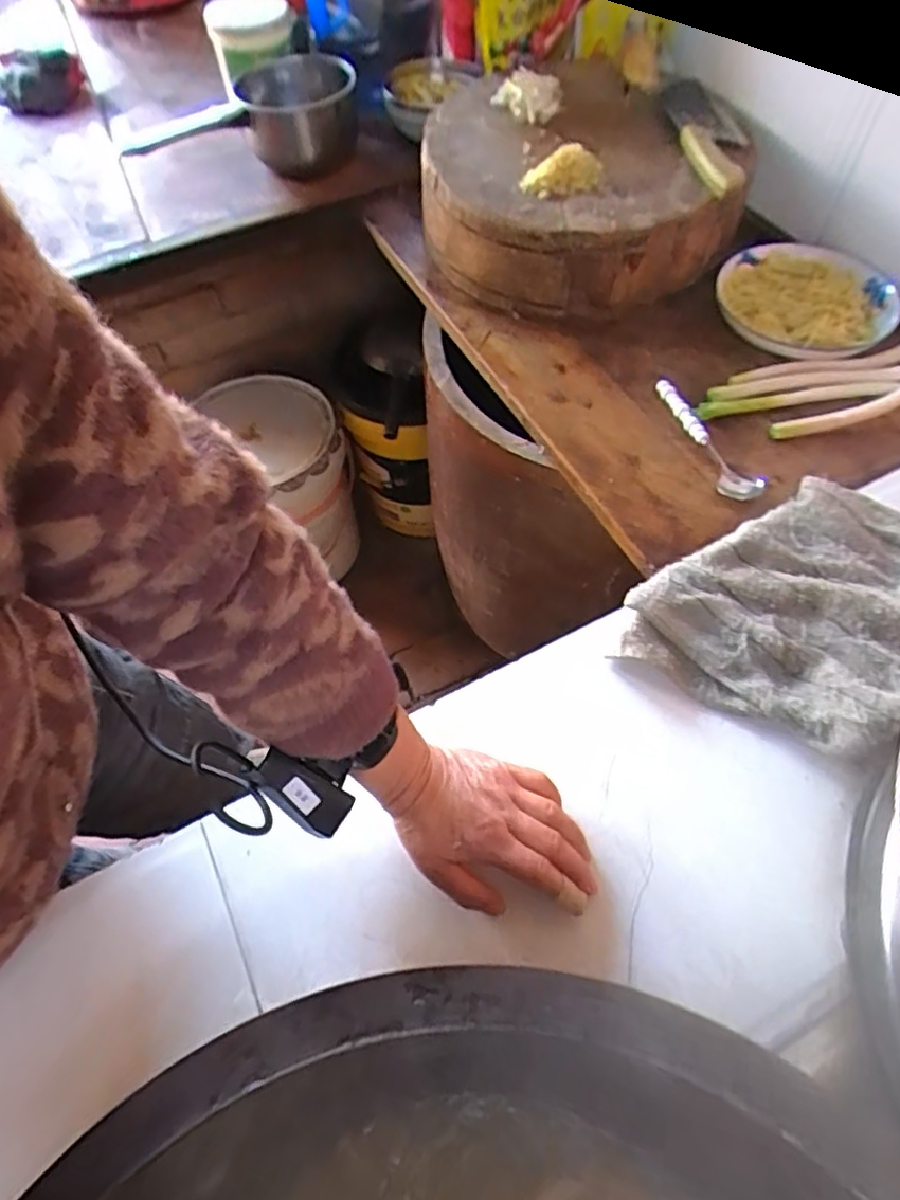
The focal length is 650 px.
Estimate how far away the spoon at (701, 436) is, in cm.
64.6
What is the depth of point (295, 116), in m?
0.848
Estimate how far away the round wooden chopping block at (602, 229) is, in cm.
80.6
